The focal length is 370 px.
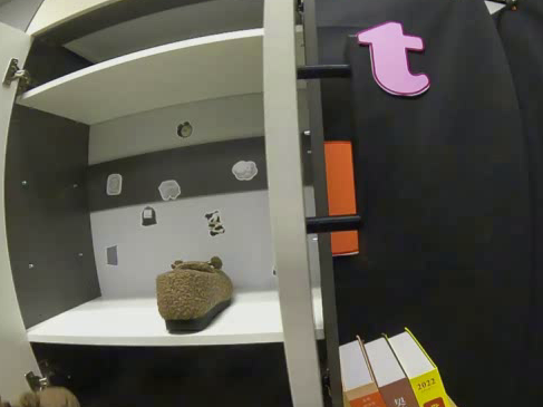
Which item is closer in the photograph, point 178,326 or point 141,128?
point 178,326

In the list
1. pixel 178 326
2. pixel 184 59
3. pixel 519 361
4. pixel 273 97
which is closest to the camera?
pixel 273 97

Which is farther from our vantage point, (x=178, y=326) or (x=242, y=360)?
(x=242, y=360)

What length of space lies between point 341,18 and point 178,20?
0.524 m

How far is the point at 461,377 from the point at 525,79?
3.665 feet

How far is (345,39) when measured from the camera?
3.021ft

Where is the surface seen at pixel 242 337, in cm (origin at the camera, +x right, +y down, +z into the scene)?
(-4.2, 19.2, 42.9)

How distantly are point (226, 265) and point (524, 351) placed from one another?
933 mm

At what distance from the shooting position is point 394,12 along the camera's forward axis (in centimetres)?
96.7

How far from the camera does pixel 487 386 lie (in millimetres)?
796

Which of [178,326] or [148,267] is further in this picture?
[148,267]

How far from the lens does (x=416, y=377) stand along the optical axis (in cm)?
38.7

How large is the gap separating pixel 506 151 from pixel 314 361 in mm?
1021

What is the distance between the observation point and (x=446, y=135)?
88.8 cm

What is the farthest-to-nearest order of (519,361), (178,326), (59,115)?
(519,361) > (59,115) > (178,326)

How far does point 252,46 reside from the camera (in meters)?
0.519

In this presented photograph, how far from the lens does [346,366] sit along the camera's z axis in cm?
45.9

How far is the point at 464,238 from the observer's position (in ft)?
2.786

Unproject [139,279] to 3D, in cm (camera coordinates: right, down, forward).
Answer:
(-30.4, 18.0, 75.8)

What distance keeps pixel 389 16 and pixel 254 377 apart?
1.200m

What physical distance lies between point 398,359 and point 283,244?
1.334ft

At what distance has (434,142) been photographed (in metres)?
0.883

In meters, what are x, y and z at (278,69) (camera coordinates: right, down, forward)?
(0.001, -0.076, 0.167)
